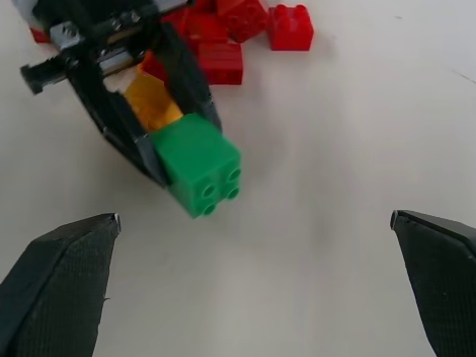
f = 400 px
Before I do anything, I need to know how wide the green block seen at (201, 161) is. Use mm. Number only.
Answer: 34
